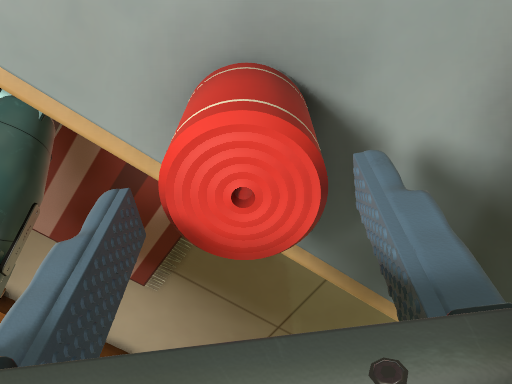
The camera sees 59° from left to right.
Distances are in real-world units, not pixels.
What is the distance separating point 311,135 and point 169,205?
2.07 inches

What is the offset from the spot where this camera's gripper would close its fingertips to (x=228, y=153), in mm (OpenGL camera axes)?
(-5, 13, 12)

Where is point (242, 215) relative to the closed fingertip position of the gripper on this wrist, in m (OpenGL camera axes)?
(-0.001, -0.007, 0.001)

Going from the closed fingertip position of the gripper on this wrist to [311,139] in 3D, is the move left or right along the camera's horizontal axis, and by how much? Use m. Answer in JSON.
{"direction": "right", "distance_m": 0.022}

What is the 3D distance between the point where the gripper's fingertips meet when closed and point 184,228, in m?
0.02

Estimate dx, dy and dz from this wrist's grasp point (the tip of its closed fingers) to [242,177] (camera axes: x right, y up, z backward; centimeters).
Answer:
(0.0, 0.6, 0.8)

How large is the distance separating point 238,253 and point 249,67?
7.8cm

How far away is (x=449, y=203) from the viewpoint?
0.23 meters

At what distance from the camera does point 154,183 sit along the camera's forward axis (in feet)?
3.72

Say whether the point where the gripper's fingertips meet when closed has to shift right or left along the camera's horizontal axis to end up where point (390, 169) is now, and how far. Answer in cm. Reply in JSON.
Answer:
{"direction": "right", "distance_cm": 4.3}

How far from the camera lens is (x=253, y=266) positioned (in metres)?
1.27

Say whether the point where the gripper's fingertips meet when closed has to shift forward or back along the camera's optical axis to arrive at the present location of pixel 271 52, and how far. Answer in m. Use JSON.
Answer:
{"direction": "forward", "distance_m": 0.043}

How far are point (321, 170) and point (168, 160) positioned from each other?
0.05 m

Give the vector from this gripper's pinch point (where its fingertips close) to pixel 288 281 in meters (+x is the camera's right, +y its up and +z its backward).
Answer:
(0.097, -0.255, -1.138)

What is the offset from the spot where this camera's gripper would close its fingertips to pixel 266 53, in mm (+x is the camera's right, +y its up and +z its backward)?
(8, 62, -44)

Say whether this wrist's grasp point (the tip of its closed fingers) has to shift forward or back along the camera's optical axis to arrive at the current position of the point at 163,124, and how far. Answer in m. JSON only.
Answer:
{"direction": "forward", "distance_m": 0.059}

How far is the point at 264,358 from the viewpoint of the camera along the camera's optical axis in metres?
0.06

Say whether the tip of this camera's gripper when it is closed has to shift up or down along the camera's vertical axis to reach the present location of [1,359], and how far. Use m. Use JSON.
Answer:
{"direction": "down", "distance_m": 0.030}

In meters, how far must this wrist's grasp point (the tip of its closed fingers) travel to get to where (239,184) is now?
0.008

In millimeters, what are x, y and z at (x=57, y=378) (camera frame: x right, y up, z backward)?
(-29, -27, -65)
